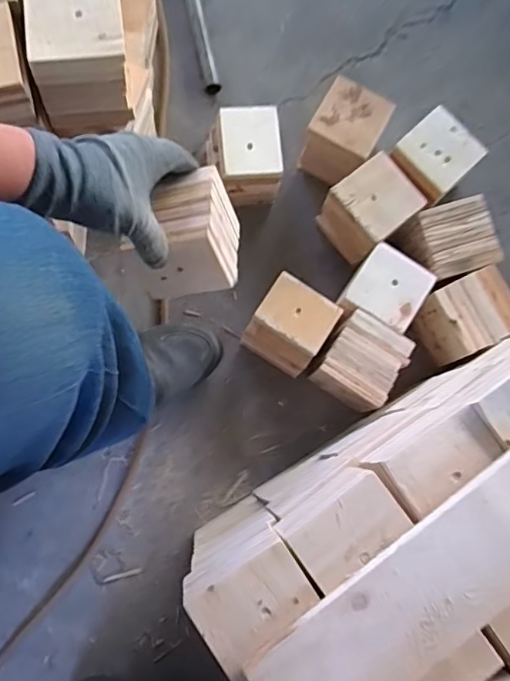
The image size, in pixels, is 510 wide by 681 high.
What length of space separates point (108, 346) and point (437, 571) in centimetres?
29.5

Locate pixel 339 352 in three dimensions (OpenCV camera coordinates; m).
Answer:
(0.103, 0.015, 0.677)

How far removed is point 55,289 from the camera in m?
0.263

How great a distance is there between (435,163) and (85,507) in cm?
63.9

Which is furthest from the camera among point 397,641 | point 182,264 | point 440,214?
point 440,214

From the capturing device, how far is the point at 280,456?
0.718 meters

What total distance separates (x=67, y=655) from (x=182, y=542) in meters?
0.196

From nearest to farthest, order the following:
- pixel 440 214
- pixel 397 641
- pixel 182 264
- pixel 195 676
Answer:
pixel 397 641 < pixel 182 264 < pixel 195 676 < pixel 440 214

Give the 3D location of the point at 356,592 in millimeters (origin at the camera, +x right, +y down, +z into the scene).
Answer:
(76, 189, 403)

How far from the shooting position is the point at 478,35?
89.8cm

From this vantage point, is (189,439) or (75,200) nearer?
(75,200)

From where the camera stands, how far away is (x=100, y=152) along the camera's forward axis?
0.444m

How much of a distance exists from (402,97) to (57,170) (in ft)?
2.102

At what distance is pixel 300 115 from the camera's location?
843mm

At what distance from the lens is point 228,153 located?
0.710 meters

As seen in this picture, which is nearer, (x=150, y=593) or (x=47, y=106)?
(x=47, y=106)

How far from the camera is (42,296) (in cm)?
25.3

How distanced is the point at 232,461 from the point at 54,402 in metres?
0.463

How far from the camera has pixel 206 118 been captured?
0.823 m

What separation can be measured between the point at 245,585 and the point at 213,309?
0.424 meters

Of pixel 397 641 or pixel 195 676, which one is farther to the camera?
pixel 195 676

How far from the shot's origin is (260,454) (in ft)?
2.349

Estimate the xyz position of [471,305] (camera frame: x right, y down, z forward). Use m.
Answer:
(0.273, -0.043, 0.707)
